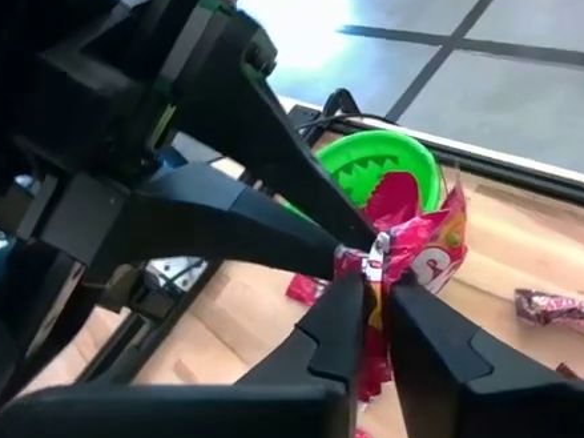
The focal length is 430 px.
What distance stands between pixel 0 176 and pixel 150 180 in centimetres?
3.2

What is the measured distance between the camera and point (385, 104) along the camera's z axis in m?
1.91

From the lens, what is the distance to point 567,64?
1.56 m

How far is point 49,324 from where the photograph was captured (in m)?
0.14

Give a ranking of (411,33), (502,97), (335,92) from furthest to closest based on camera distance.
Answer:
(411,33) → (502,97) → (335,92)

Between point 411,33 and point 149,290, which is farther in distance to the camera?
point 411,33

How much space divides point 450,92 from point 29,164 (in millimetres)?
1879

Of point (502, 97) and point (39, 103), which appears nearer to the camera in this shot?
point (39, 103)

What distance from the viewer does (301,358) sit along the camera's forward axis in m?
0.07

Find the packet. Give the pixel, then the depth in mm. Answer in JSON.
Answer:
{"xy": [430, 246], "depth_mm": 112}

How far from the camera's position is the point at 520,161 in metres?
0.49

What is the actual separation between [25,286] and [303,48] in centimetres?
257.7

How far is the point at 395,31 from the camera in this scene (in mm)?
2180

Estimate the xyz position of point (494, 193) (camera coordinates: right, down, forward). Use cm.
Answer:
(24.4, -3.1, 49.7)

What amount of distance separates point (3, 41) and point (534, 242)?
1.566 ft

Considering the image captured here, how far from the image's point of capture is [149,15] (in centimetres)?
10.3

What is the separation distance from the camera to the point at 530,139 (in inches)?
56.91

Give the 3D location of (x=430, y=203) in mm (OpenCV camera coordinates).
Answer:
(125, -14, 378)
